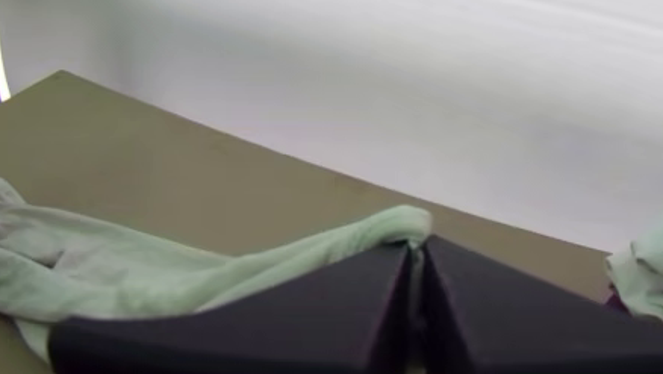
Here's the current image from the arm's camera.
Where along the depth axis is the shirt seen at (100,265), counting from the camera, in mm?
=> 439 mm
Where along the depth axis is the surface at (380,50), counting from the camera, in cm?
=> 55.3 cm
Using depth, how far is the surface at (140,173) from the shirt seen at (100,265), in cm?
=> 17.1 cm
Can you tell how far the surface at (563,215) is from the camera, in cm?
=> 54.9 cm
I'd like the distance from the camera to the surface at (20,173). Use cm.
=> 58.0 cm
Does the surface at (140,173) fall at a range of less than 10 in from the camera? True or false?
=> false
